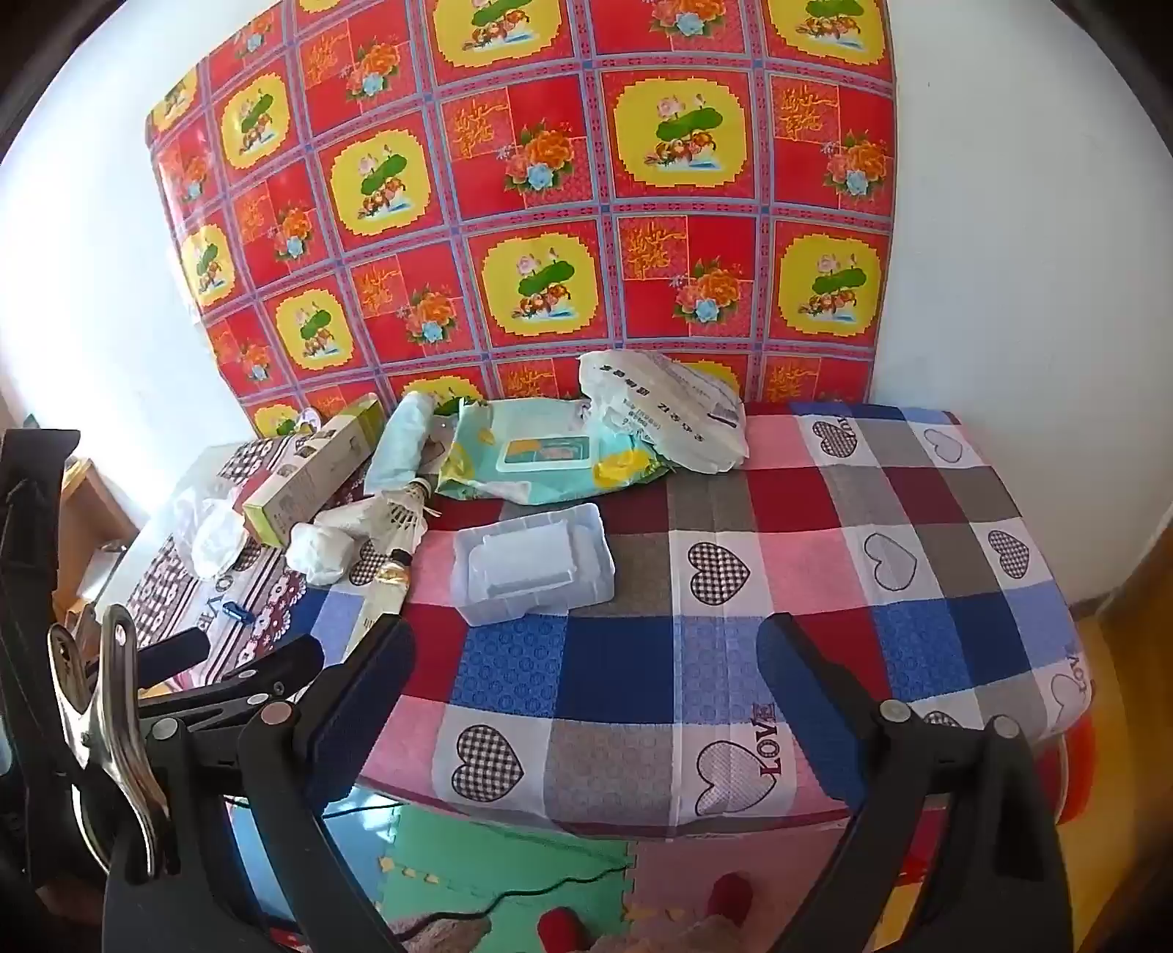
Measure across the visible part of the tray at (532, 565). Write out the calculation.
Actual span ~ 11.8 cm
Edges: (450, 585), (610, 551)
Span in pixels = sqrt((610 - 450)**2 + (585 - 551)**2) = 164 px
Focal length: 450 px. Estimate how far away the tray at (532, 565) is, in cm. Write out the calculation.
Distance = focal length * actual span / span in pixels = 450 * 11.8 / 164 = 32.4 cm
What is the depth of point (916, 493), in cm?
34.1
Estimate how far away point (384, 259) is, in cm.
40.0
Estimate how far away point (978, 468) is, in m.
0.352
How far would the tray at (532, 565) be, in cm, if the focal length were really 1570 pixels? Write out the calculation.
Distance = focal length * actual span / span in pixels = 1570 * 11.8 / 164 = 113.0 cm
